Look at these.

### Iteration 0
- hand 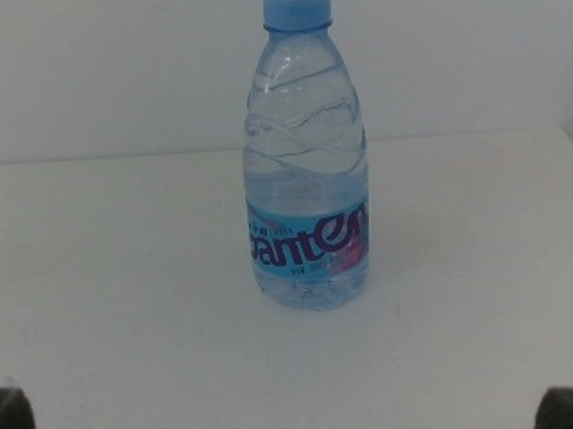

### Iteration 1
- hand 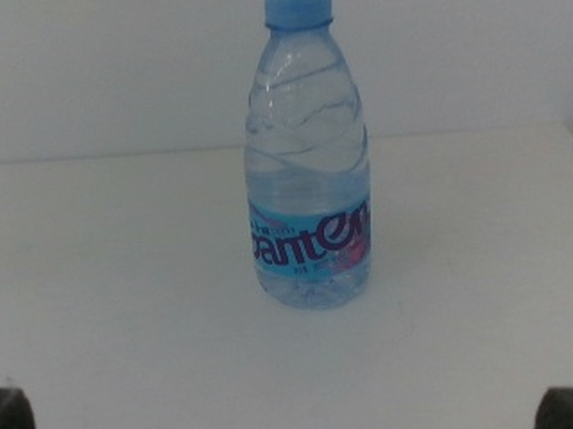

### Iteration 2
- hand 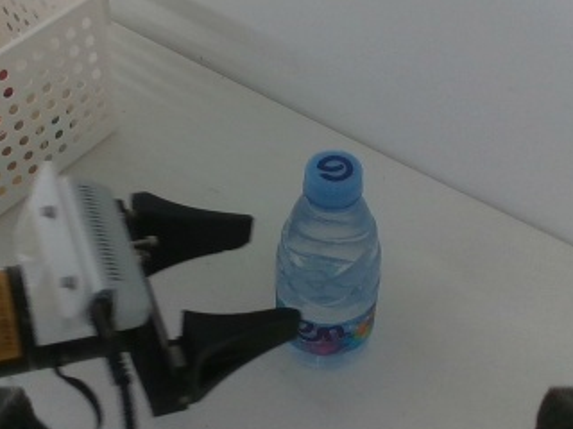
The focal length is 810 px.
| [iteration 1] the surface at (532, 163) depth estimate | 58.9 cm |
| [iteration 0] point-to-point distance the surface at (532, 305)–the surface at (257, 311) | 14.7 cm |
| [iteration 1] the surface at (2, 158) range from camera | 65.1 cm |
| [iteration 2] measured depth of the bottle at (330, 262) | 45.9 cm |
